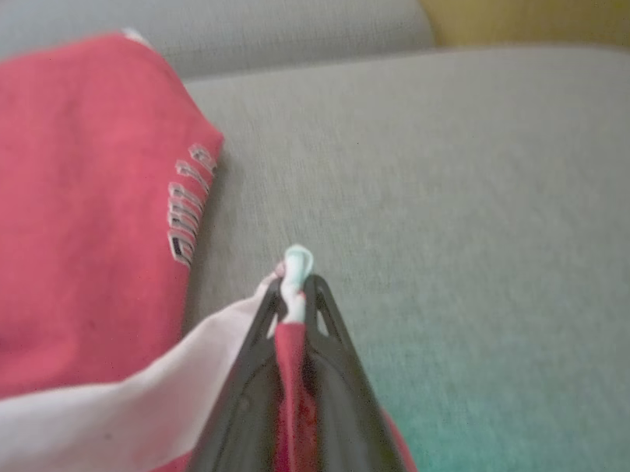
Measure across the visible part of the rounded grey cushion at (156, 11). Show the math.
Physical size ≈ 50.3 cm
Opposite edges: (0, 11), (422, 11)
Size in the image = 422 - 0 = 422 px
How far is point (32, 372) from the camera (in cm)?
9.6
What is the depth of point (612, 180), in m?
0.180
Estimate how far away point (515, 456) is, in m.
0.109
